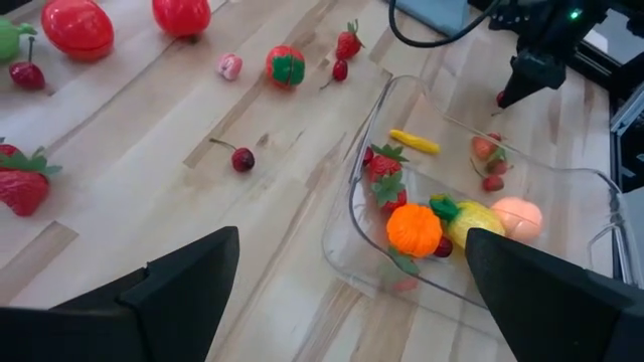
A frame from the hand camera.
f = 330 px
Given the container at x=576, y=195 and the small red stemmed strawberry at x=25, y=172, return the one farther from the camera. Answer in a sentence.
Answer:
In this photo, of the container at x=576, y=195 and the small red stemmed strawberry at x=25, y=172, the more distant one is the container.
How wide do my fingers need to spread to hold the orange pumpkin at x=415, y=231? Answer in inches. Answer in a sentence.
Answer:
The width of the orange pumpkin at x=415, y=231 is 2.0 inches.
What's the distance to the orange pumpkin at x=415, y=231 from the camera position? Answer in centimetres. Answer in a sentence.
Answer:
The estimated depth of the orange pumpkin at x=415, y=231 from the camera is 30.1 centimetres.
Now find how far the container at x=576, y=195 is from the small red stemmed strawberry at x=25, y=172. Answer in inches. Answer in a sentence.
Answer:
Taking depth into account, the small red stemmed strawberry at x=25, y=172 and the container at x=576, y=195 are 24.1 inches apart.
